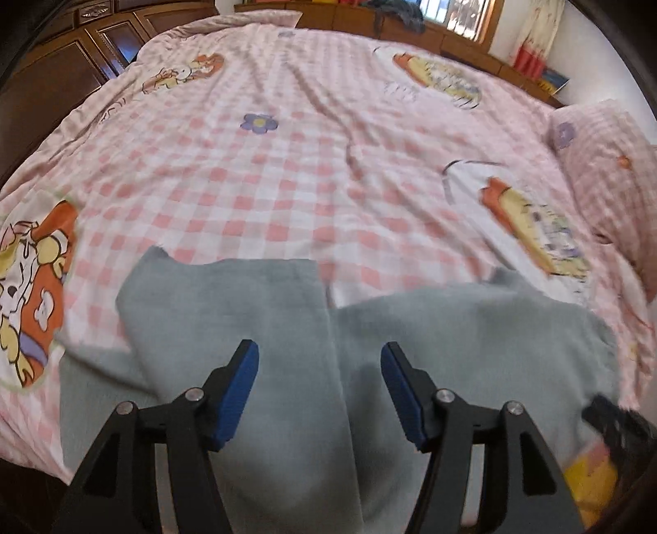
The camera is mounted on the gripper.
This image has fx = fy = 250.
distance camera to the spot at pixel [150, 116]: 28.6 cm
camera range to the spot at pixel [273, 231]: 19.6 cm
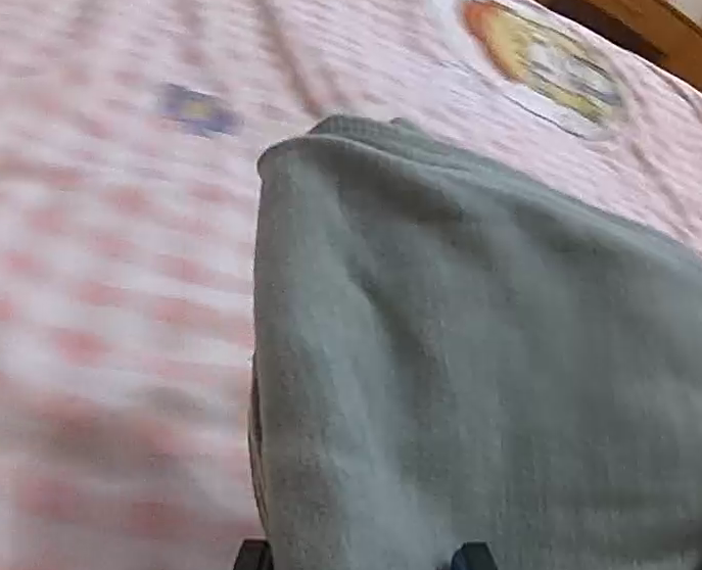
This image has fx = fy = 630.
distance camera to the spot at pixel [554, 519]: 13.3 cm
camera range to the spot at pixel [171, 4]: 51.5 cm
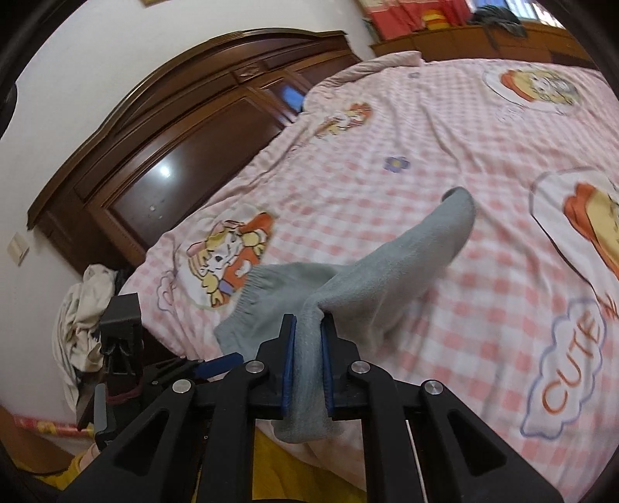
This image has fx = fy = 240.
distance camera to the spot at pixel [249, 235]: 47.2 cm
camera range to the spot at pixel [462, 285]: 20.3 cm
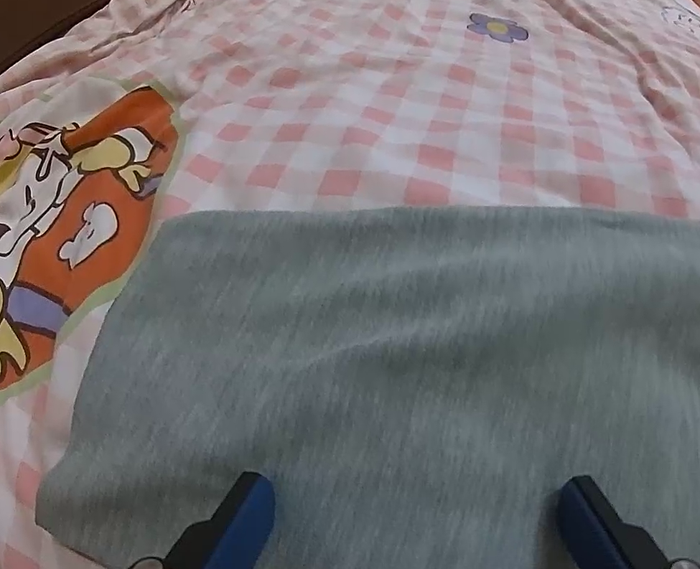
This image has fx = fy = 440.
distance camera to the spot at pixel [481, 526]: 9.3 cm
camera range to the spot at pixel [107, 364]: 13.8 cm
